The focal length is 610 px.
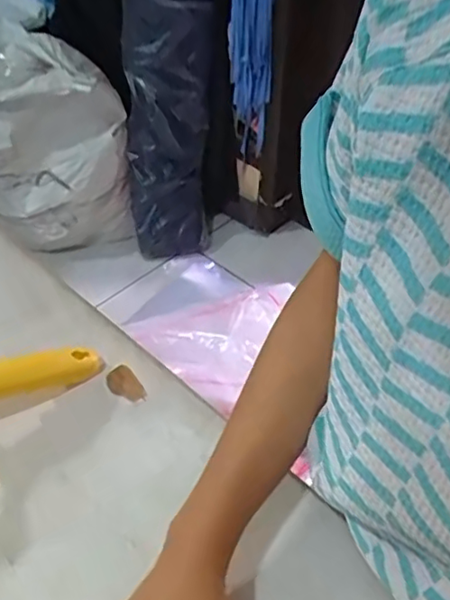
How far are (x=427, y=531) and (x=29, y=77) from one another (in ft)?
5.155

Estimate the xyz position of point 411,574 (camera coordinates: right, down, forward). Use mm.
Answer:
(86, 126, 277)

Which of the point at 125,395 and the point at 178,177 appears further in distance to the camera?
the point at 178,177

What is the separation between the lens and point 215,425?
1.404 ft

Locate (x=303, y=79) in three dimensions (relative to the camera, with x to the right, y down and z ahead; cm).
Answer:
(20.7, -58.1, 162.4)

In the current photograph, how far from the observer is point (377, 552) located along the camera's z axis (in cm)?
29.9

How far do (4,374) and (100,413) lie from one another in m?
0.072

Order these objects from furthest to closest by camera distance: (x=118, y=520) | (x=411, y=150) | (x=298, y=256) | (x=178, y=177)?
(x=298, y=256), (x=178, y=177), (x=118, y=520), (x=411, y=150)

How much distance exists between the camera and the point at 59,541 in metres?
0.372

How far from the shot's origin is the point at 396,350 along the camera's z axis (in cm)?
23.2

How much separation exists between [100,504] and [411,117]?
0.982ft

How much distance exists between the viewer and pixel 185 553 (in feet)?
0.999

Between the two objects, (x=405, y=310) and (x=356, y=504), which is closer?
(x=405, y=310)

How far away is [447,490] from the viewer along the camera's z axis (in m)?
0.223

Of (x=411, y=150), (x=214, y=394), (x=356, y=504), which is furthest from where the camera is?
(x=214, y=394)

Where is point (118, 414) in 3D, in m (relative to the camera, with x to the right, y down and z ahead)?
(-0.077, 0.083, 0.440)

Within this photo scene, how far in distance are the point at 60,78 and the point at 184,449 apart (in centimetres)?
139.3

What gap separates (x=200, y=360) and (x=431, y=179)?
1.670ft

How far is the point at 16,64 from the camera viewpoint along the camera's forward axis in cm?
156.2

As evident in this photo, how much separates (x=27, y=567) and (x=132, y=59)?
4.762 feet

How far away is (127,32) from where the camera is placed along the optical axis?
156.6 centimetres

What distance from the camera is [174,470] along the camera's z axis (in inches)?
15.95
